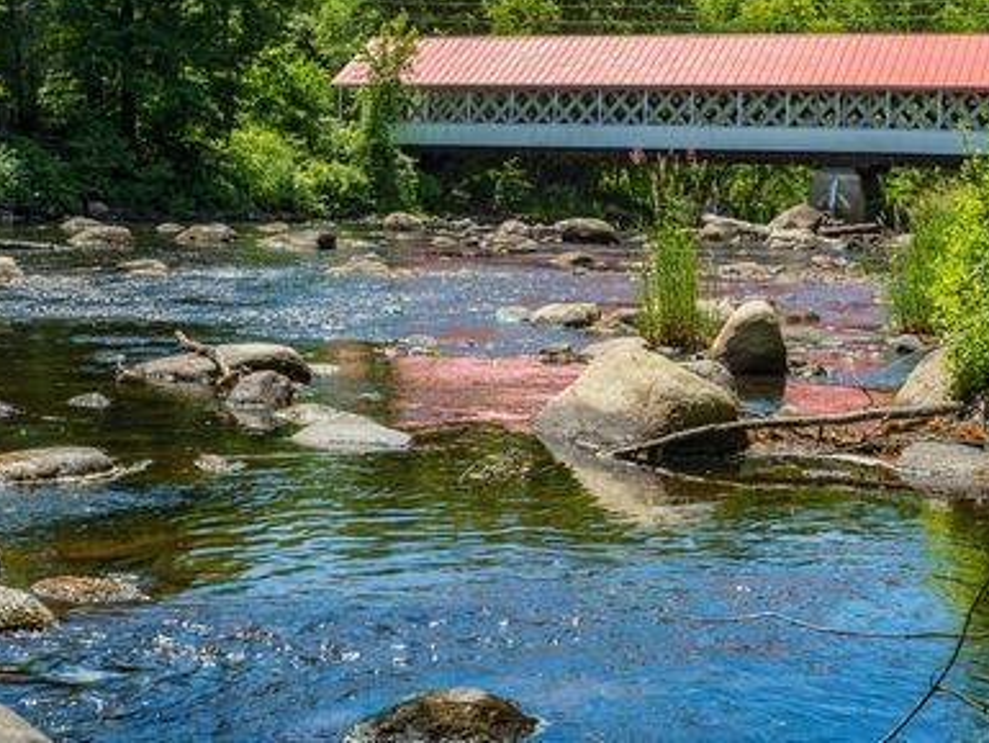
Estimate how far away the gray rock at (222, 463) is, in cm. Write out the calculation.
Opposite edges: (193, 461), (244, 467)
True span ≈ 27.3 cm
Span in the image = sqrt((244 - 193)^2 + (467 - 461)^2) = 51 px
Focal length ≈ 1590 px
Depth = focal length * true span / span in the image = 1590 * 27.3 / 51 = 851.1 cm
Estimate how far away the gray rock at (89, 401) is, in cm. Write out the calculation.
Opposite edges: (67, 399), (111, 403)
True span ≈ 28.9 cm
Span in the image = sqrt((111 - 67)^2 + (403 - 399)^2) = 44 px
Depth = focal length * true span / span in the image = 1590 * 28.9 / 44 = 1044.3 cm
